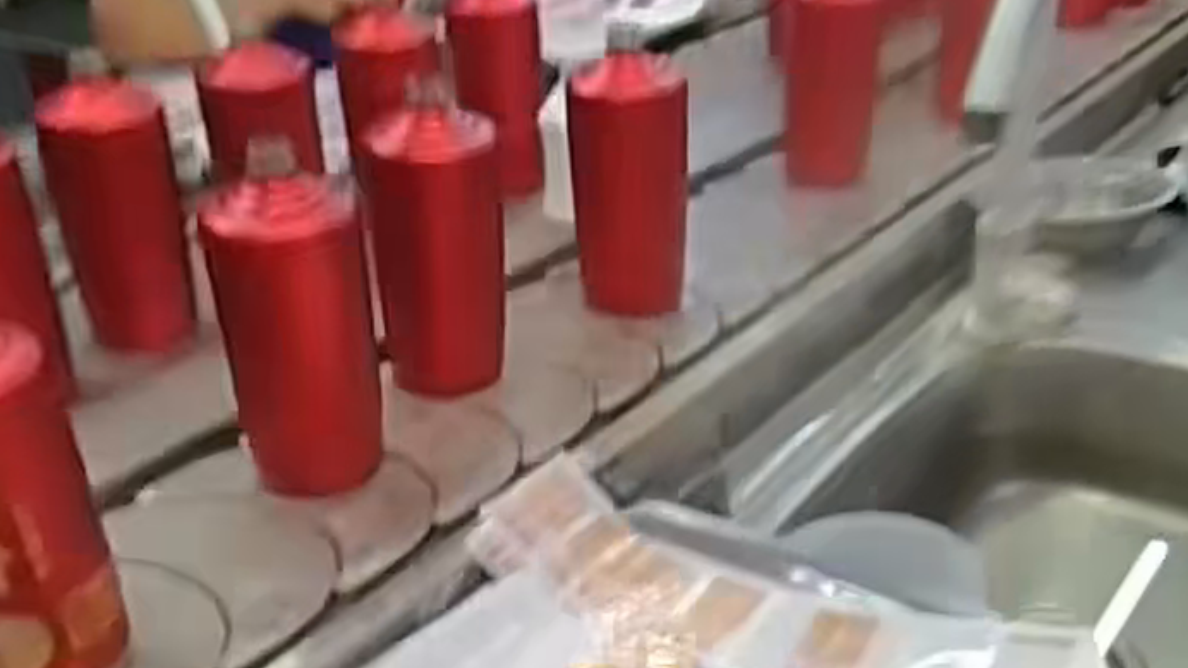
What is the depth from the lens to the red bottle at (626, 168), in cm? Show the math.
Edges: (626, 52), (626, 318)
True size across the view ≈ 19.3 cm
Apparent size = 318 − 52 = 266 px
Focal length ≈ 1280 px
Distance from the camera = focal length × true size ÷ apparent size = 1280 × 19.3 ÷ 266 = 92.9 cm
